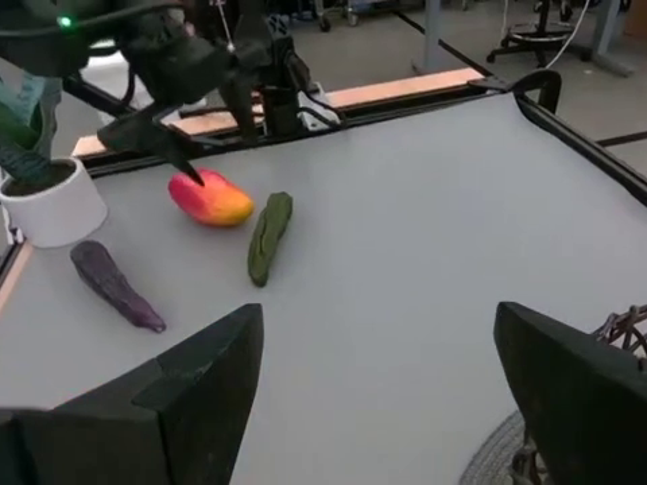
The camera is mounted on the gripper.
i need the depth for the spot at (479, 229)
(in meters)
Maybe 0.466 meters.
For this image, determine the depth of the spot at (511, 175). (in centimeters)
I'd estimate 53.2 centimeters.
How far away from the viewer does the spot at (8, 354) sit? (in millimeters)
Somewhere near 414 millimeters.
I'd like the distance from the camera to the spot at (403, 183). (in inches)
Around 21.5 inches.
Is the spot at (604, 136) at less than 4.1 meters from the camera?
yes
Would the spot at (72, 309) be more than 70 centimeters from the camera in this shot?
no
